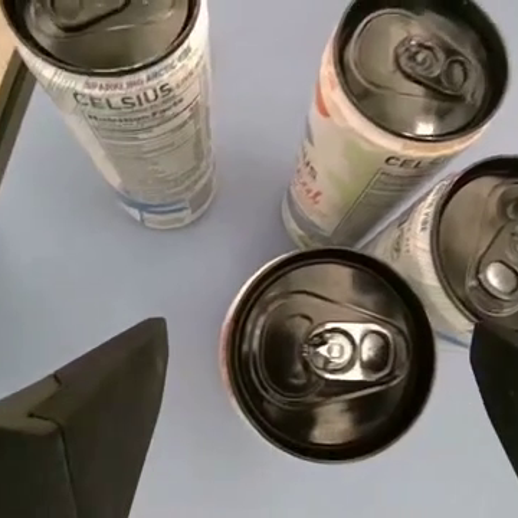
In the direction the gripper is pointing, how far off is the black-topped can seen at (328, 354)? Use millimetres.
About 6 millimetres

